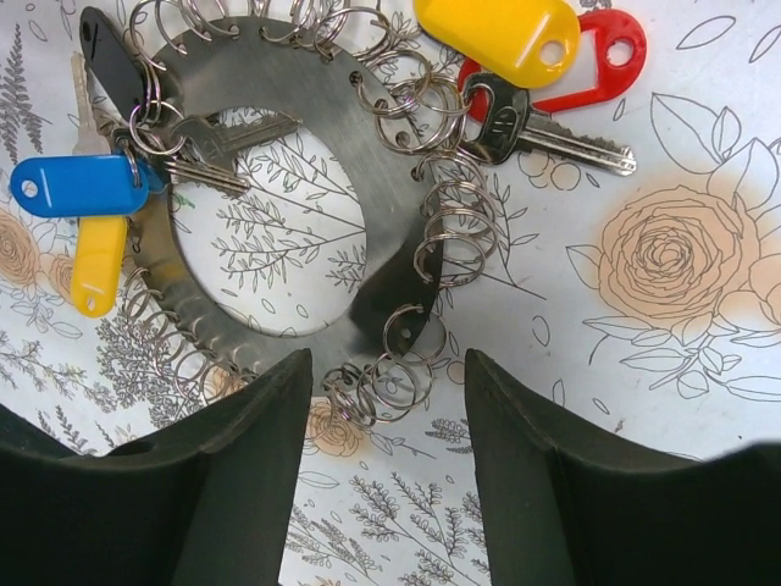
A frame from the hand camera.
(1) Find the left/right offset of the blue tag at x=93, y=183 relative to the tips of the gripper. Use cm. No need to be exact.
Solution: About 11 centimeters left.
(2) Would you say the red tag at x=611, y=25 is less than 5 centimeters from the gripper's fingertips? Reply YES or NO.
Solution: NO.
(3) Tell me the sideways offset of the yellow tag at x=101, y=232 relative to the end effector. Use cm. No need to be exact.
Solution: About 11 centimeters left.
(4) To grab the silver key at x=217, y=145, do I steer left or right?
Solution: For the silver key at x=217, y=145, it's left.
(5) How much reach is still needed along the approach axis to get level with the silver key at x=217, y=145? Use cm. No need to be exact.
Solution: About 7 centimeters along the axis.
